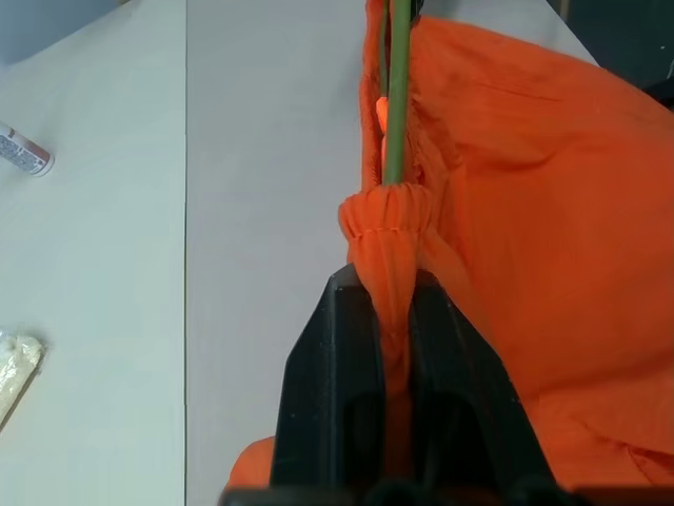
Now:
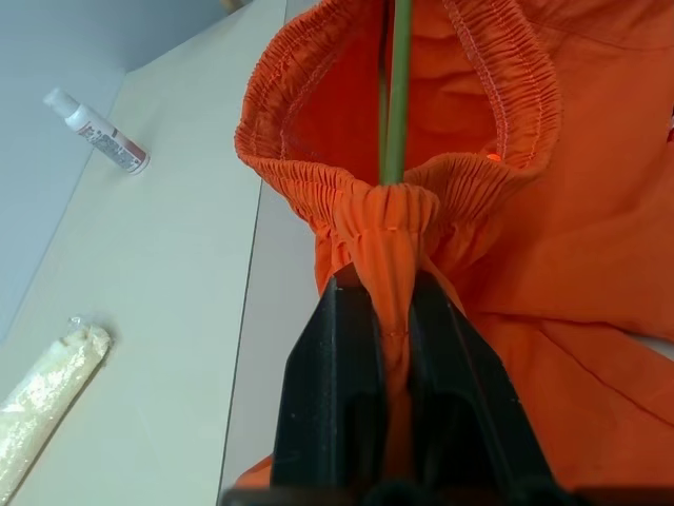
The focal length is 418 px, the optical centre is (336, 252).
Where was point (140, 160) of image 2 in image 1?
[44, 161]
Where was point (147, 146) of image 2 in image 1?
[50, 145]
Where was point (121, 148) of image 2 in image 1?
[21, 148]
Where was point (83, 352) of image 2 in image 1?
[14, 363]
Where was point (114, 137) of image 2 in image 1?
[11, 138]
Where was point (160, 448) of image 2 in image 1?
[116, 438]
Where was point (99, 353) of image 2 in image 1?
[32, 362]
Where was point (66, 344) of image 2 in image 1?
out of view
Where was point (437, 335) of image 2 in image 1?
on the gripper
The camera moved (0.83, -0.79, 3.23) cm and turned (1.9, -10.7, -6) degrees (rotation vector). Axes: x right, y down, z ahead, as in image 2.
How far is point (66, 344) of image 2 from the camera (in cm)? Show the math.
Same point in image 1: out of view, so can't triangulate
Depth ≈ 39.6 cm
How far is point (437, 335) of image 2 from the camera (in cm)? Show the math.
Same point in image 1: it moves with the camera, so can't triangulate
Depth ≈ 6.5 cm
